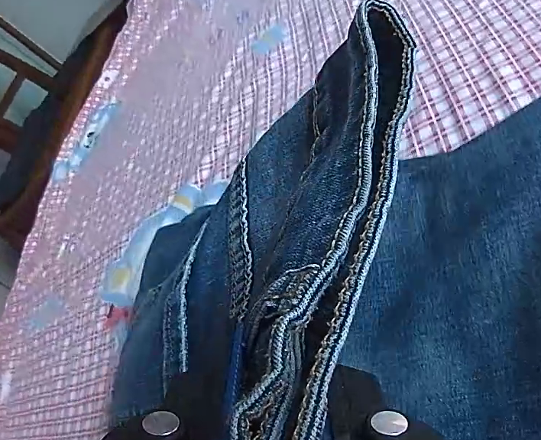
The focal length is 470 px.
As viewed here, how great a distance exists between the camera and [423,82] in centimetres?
29.4

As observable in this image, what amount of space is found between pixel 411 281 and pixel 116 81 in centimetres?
74.3

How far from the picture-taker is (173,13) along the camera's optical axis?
78.5cm

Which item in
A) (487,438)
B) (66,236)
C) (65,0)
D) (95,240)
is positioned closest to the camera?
(487,438)

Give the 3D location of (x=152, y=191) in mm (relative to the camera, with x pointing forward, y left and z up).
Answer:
(468, 120, 29)

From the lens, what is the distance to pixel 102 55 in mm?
1328

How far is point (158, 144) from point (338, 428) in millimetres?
480

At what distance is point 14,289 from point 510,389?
25.52 inches

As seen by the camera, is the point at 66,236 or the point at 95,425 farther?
the point at 66,236

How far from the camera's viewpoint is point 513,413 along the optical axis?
0.466ft

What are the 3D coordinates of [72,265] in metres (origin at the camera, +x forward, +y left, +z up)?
(0.507, 0.228, -0.052)

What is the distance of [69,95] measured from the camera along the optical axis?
1242mm

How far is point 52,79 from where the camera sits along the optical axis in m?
1.46

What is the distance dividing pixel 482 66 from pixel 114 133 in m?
0.53

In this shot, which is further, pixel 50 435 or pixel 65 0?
pixel 65 0

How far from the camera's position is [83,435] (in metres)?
0.34

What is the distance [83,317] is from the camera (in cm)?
43.0
